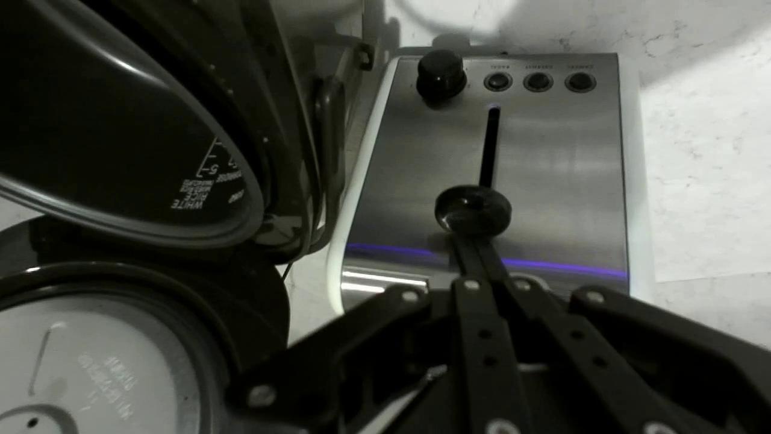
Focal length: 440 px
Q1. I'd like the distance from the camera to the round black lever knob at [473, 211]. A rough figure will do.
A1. Close to 19 centimeters.

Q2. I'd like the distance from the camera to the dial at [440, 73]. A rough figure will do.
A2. Close to 25 centimeters.

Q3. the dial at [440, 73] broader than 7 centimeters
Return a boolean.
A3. false

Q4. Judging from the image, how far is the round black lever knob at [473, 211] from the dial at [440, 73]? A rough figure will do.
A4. Just about 11 centimeters.

